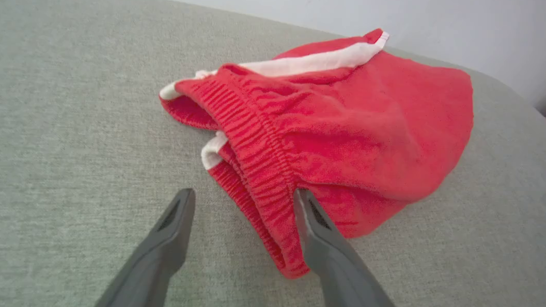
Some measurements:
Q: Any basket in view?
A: nope
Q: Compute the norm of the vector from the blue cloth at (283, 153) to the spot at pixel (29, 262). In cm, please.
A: blue cloth not visible
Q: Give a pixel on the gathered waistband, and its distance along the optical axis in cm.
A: (255, 135), 10.6 cm
